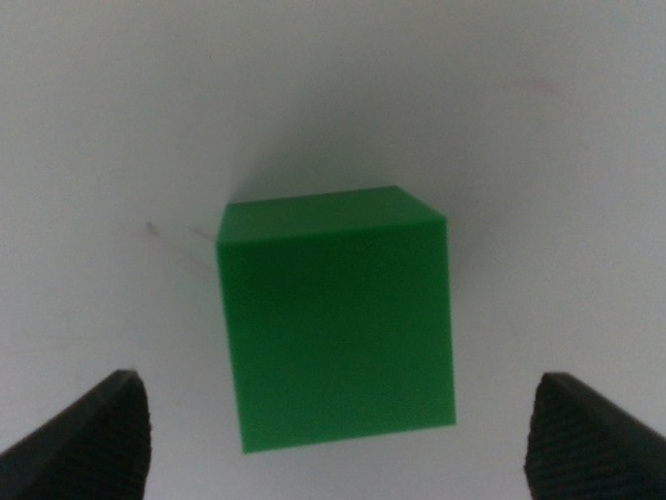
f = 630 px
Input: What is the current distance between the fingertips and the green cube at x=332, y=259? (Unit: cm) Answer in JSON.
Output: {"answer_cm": 3.2}
